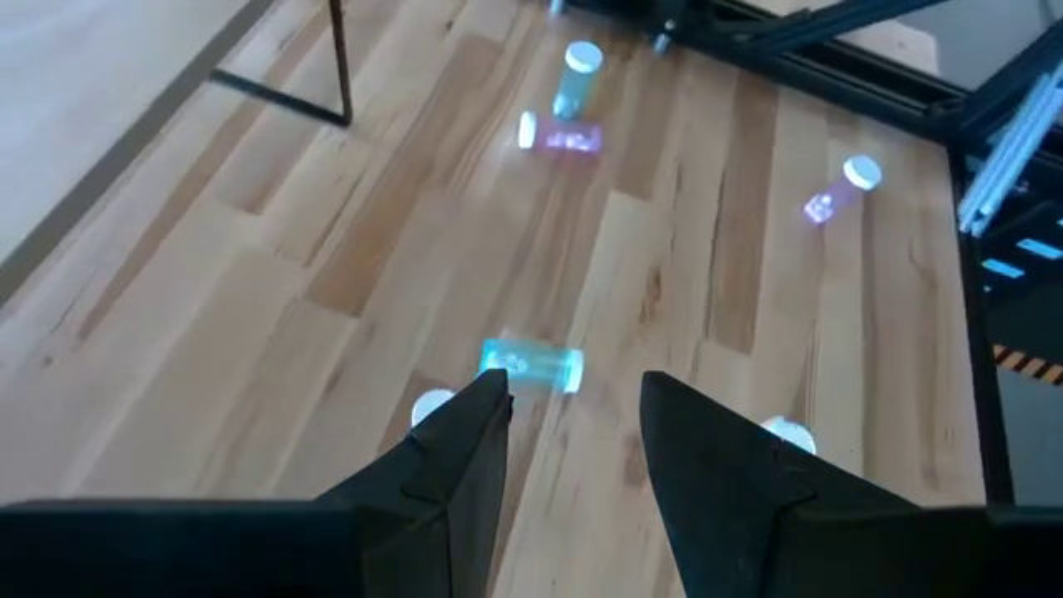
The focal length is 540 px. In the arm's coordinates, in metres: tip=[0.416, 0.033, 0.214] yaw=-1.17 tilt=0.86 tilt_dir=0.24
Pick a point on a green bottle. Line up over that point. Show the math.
Green bottle: at (533, 364)
Spot straight below the gripper: (481, 525)
Offset right in the image ≈ 0.027 m
Offset up in the image ≈ 0.097 m
Image right, in the arm's axes = (cos(yaw), sin(yaw)) = (cos(-1.17), sin(-1.17)) = (0.390, -0.921)
Image up, in the arm's axes = (-sin(yaw), cos(yaw)) = (0.921, 0.390)
Move = offset right × image right + offset up × image up = 0.027 × (0.390, -0.921) + 0.097 × (0.921, 0.390) = (0.100, 0.013) m
New position = tip + move = (0.416, 0.033) + (0.100, 0.013) = (0.516, 0.046) m
Length of the move = √(0.100² + 0.013²) = 0.101 m
Lined up before the move (within 0.02 m)? 0.101 ≥ 0.02, so no
